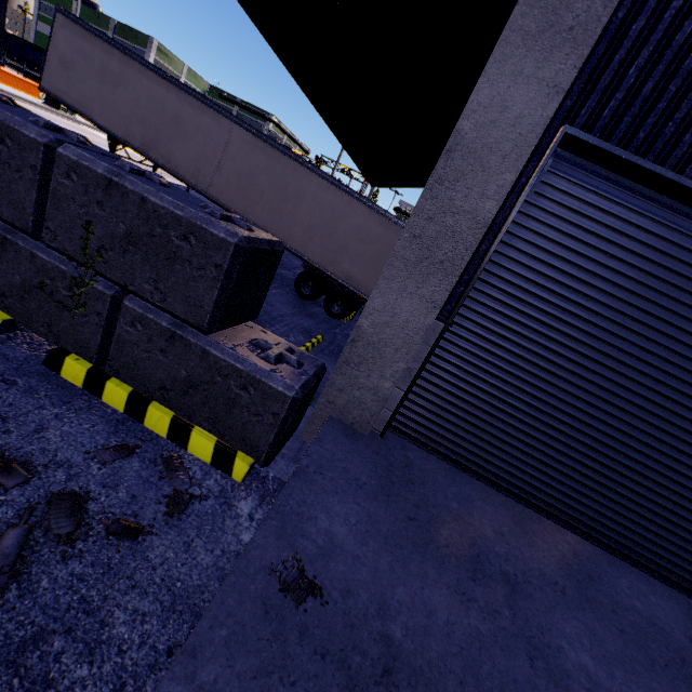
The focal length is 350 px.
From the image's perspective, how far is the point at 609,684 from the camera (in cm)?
243

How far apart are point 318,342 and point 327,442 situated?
20.1 ft

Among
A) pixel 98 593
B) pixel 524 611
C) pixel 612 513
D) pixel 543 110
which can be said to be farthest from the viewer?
pixel 612 513

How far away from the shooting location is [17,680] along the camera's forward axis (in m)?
1.54

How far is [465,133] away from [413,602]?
3722 millimetres

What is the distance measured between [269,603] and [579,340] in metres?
3.62

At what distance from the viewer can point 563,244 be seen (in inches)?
135

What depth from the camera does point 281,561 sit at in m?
2.15

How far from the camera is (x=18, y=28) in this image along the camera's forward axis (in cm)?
7969

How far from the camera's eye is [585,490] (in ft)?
12.9

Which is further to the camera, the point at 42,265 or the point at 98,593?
the point at 42,265

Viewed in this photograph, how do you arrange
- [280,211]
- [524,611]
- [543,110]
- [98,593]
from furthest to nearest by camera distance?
[280,211] → [543,110] → [524,611] → [98,593]

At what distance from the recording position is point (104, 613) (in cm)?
187

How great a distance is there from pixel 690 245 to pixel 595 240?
79 centimetres

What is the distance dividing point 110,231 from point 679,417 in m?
5.85

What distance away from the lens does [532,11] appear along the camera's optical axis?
2.77 m

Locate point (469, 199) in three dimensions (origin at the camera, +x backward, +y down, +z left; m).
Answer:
(-3.17, -1.34, -1.13)

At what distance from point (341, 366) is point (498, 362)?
68.5 inches

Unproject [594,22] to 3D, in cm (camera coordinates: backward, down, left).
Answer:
(-270, -253, -194)

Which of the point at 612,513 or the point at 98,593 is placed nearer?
the point at 98,593

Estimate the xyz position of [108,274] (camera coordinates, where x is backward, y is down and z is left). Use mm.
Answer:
(-3252, -676, 2231)

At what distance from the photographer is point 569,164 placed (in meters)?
3.29

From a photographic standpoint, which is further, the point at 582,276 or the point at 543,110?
the point at 582,276
